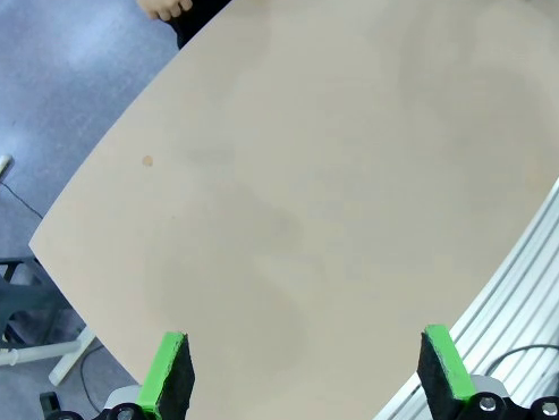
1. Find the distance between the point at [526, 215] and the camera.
roughly 20.0 inches
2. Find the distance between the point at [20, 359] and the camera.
roughly 44.9 inches
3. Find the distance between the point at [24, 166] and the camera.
roughly 69.4 inches
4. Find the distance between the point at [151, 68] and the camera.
roughly 67.6 inches
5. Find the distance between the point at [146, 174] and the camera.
roughly 24.3 inches
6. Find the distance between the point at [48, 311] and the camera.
roughly 61.4 inches
